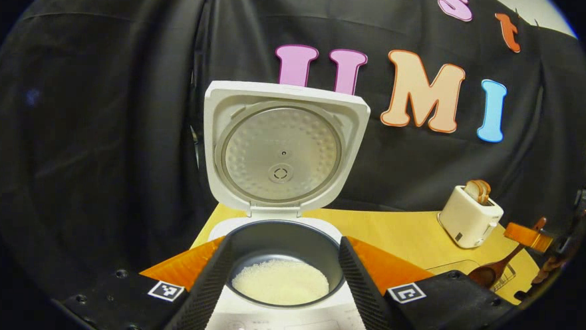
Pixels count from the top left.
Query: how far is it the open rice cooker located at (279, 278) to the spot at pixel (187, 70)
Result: Roughly 27.1 inches.
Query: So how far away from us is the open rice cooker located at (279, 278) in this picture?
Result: Roughly 12.8 inches.
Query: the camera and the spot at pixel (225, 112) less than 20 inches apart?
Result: Yep.
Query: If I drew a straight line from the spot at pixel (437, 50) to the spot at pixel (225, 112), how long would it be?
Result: Roughly 29.2 inches.
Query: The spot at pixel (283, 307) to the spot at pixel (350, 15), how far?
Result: Roughly 32.8 inches.
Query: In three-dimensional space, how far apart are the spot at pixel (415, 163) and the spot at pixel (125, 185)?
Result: Roughly 37.7 inches.
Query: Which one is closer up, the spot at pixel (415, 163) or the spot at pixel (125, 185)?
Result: The spot at pixel (125, 185).
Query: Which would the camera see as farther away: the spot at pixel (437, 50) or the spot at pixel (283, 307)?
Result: The spot at pixel (437, 50).
